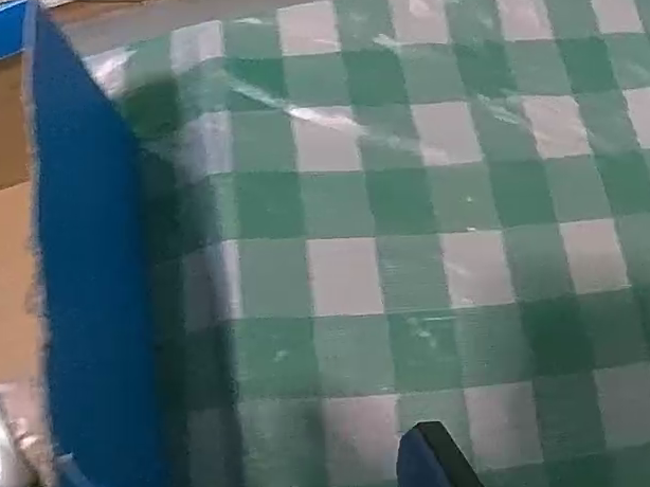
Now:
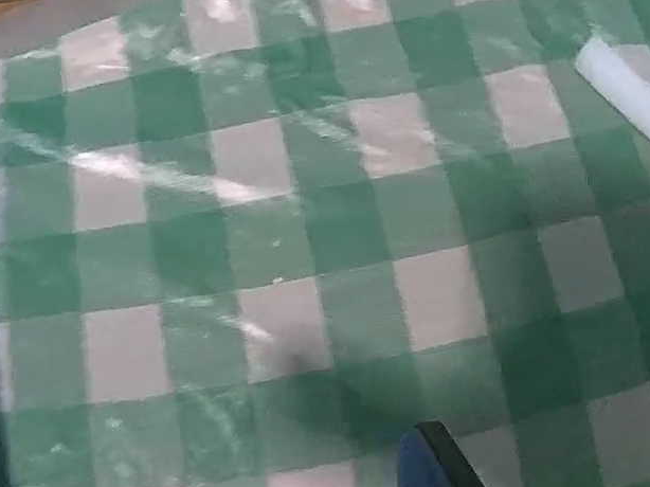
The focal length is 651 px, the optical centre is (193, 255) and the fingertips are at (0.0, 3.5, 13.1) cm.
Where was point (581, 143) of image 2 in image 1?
out of view
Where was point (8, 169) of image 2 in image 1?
[232, 113]
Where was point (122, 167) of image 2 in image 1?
[337, 123]
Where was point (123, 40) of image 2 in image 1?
[335, 20]
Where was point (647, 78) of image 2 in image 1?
out of view
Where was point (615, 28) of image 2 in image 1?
out of view
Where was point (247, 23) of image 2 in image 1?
[440, 23]
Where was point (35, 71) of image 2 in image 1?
[252, 35]
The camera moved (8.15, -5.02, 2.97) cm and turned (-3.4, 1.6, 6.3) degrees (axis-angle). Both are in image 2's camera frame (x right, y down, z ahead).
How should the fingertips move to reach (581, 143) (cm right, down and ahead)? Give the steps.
Same point in image 1: out of view, so can't triangulate
Depth by eye ~ 23.0 cm
Right of the camera ~ 15.9 cm
Down from the camera ~ -4.6 cm
Offset = (right, down, depth) - fingertips = (15.9, -4.6, 23.0) - (0.0, 3.5, 13.1) = (15.9, -8.1, 9.9) cm
Between the fingers? no
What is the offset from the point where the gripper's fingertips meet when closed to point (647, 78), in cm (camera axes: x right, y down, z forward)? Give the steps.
Same point in image 1: out of view, so can't triangulate
Depth by eye ~ 22.7 cm
Right of the camera ~ 19.9 cm
Down from the camera ~ -7.7 cm
Offset = (right, down, depth) - fingertips = (19.9, -7.7, 22.7) - (0.0, 3.5, 13.1) = (19.9, -11.2, 9.6) cm
Between the fingers? no
